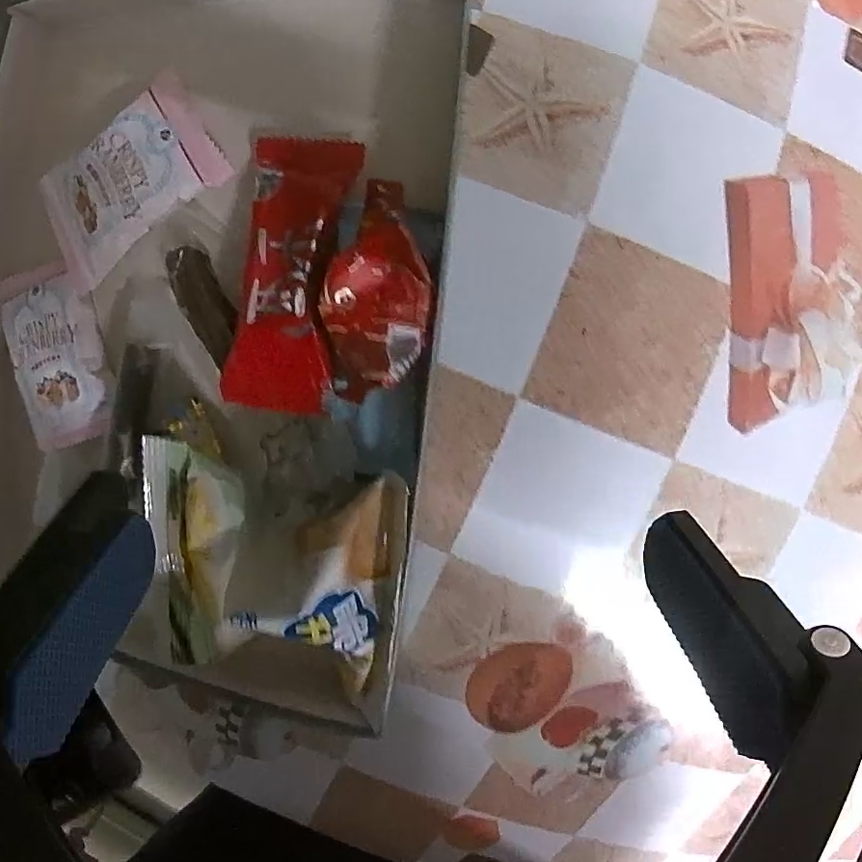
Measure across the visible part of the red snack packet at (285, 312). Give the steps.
Physical size ≈ 9.5 cm
Endpoints: (271, 409), (311, 140)
Size in pixels = √((311 − 271)² + (409 − 140)²) = 272 px
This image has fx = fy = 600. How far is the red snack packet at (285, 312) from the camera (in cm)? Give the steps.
Distance = focal length × physical size / size in pixels = 600 × 9.5 / 272 = 21.0 cm
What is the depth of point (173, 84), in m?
0.213
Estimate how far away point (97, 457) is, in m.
0.224
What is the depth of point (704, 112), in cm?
18.2
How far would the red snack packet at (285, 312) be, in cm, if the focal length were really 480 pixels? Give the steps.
Distance = focal length × physical size / size in pixels = 480 × 9.5 / 272 = 16.8 cm
